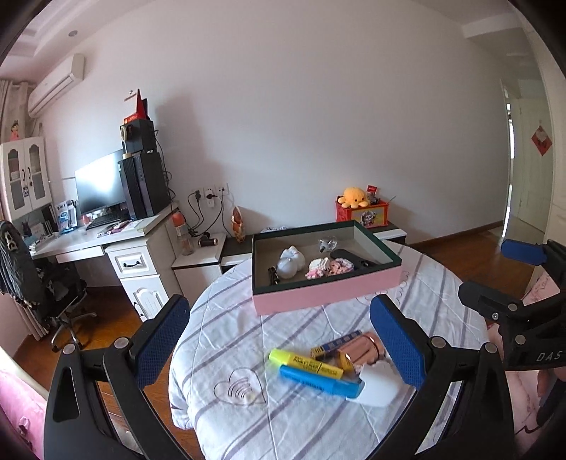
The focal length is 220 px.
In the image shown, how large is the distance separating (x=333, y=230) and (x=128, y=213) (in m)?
1.296

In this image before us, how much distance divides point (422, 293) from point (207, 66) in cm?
162.7

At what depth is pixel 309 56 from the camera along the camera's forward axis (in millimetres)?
1126

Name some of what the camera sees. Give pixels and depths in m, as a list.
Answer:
- pink box (325, 294): 0.357 m
- yellow marker (306, 363): 0.243 m
- pink scrunchie (341, 265): 0.432 m
- rose-gold tube (361, 350): 0.221 m
- white figurine (292, 264): 0.427 m
- round worktop (226, 340): 0.307 m

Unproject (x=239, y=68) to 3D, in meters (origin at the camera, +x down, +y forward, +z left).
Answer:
(-1.084, 1.124, 0.253)

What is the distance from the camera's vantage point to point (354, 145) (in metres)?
1.376

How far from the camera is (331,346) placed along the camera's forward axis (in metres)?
0.259

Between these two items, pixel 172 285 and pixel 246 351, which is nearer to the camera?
pixel 246 351

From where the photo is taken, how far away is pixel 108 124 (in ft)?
3.659

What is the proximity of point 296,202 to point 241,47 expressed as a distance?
3.905 ft

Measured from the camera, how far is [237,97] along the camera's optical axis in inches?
47.12

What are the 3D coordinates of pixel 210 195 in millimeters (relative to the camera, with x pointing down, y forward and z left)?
(-253, 1391, 448)

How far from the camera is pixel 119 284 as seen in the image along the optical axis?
1603 mm

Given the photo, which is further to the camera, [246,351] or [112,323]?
[112,323]

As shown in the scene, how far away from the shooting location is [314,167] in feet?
4.620

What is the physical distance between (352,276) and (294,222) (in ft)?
3.895

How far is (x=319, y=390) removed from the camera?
8.36 inches

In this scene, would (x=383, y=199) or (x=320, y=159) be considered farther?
(x=383, y=199)
